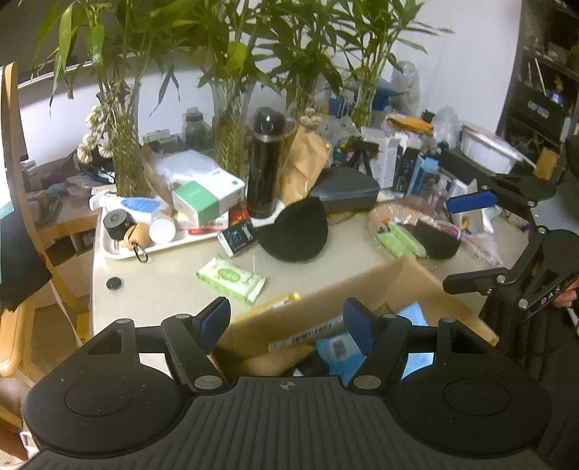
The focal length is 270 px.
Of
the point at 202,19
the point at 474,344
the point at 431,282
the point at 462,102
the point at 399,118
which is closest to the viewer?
the point at 474,344

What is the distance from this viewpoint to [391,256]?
0.56 m

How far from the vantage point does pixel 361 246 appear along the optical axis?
0.60 meters

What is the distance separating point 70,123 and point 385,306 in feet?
4.07

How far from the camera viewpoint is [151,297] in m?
0.41

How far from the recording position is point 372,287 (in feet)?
1.00

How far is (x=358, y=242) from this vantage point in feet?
1.99

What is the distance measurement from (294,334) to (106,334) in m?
0.21

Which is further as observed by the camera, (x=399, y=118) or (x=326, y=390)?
(x=399, y=118)

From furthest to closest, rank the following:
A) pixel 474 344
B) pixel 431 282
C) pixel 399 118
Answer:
pixel 399 118 > pixel 431 282 > pixel 474 344

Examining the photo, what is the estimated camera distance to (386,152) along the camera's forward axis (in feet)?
2.40

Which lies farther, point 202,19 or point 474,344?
point 202,19

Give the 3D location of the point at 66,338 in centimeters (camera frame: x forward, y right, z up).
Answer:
(68.1, -80.1, -35.7)

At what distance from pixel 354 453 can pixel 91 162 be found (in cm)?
95.2

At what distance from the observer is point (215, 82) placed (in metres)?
0.52

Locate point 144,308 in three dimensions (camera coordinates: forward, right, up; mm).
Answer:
(393, -238, -113)

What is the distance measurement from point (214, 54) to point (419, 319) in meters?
0.65

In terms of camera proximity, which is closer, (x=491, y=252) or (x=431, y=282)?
(x=431, y=282)

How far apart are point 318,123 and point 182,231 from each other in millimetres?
383

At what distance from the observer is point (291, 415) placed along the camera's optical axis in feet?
0.16

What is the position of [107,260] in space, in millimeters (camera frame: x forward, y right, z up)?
(454, -362, -40)

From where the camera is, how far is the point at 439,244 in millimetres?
561

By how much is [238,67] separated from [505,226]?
3.438 ft
